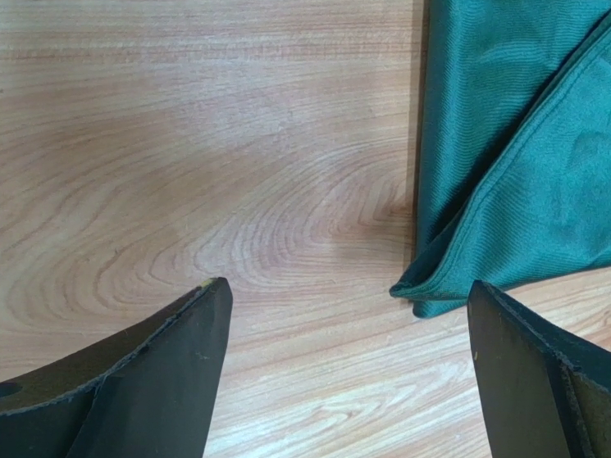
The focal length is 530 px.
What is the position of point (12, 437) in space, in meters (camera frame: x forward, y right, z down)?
(0.057, -0.030, 0.021)

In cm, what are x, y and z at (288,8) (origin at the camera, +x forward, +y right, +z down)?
(16.1, -0.5, -6.7)

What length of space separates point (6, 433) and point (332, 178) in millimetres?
143

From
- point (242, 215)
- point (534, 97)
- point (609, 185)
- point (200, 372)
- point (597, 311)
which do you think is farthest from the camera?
point (597, 311)

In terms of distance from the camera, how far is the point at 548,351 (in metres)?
0.089

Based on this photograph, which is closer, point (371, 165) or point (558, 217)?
point (371, 165)

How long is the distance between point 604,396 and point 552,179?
0.180 meters

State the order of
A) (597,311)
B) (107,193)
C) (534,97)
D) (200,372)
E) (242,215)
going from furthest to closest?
(597,311), (534,97), (242,215), (107,193), (200,372)

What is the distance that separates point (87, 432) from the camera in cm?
7.2

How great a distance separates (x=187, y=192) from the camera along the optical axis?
0.544 feet

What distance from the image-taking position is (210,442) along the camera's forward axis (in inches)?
7.90

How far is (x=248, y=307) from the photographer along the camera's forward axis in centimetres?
18.9

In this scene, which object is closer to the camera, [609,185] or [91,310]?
[91,310]

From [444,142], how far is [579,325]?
16.9 cm

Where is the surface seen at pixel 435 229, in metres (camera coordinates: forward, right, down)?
(0.207, 0.051, 0.000)

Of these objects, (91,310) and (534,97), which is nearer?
(91,310)

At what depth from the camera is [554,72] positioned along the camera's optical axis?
217mm

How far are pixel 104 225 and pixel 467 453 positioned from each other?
227mm

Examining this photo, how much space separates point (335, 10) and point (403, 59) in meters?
0.032

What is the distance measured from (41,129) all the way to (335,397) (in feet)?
0.490

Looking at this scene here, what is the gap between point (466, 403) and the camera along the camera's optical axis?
0.267 m

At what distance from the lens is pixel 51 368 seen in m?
0.089

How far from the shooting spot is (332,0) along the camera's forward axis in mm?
166
